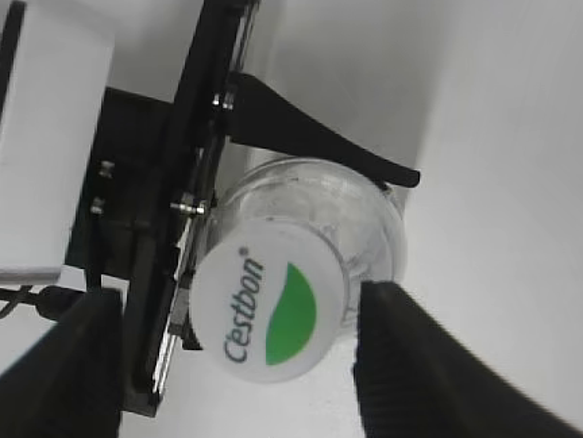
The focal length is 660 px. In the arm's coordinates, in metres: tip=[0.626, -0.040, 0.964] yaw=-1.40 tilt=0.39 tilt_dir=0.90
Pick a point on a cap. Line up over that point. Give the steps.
Cap: at (267, 307)
Where the gripper would land: (249, 323)
Error right in the image ≈ 0.004 m
Error up in the image ≈ 0.003 m
Image right, in the arm's axes = (cos(yaw), sin(yaw)) = (cos(-1.40), sin(-1.40)) = (0.170, -0.985)
Image up, in the arm's axes = (-sin(yaw), cos(yaw)) = (0.985, 0.170)
Move = error right × image right + error up × image up = 0.004 × (0.170, -0.985) + 0.003 × (0.985, 0.170) = (0.004, -0.003) m
Target = tip + move = (0.626, -0.040) + (0.004, -0.003) = (0.630, -0.043) m
Distance to move = √(0.004² + (-0.003)²) = 0.005 m
Lined up already (within 0.02 m)? 0.005 < 0.02, so yes
